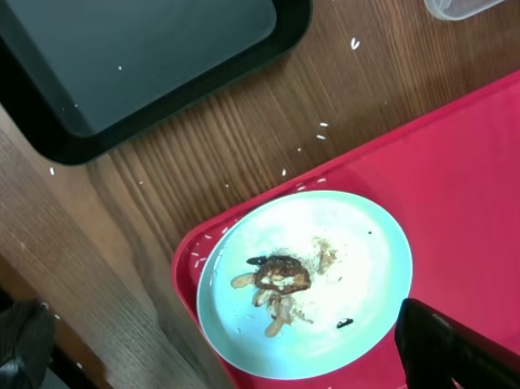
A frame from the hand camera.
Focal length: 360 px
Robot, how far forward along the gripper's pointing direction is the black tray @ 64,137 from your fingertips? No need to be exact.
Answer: 166 millimeters
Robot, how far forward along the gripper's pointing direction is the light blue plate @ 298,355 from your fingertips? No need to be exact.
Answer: 163 millimeters
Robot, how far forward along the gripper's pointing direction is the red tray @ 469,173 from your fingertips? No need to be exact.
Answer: 210 millimeters
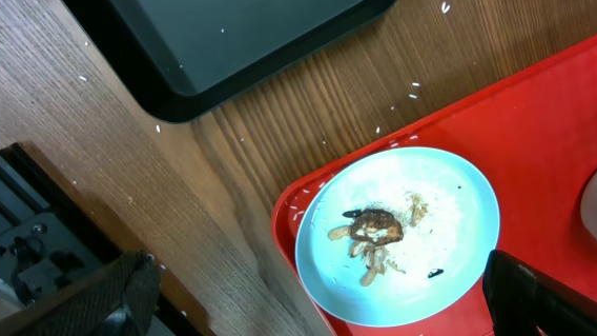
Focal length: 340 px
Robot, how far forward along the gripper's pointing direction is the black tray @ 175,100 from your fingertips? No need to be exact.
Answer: 166 millimeters
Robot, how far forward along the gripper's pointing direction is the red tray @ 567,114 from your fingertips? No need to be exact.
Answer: 213 millimeters
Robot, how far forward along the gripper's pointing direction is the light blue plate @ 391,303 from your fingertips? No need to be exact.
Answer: 163 millimeters
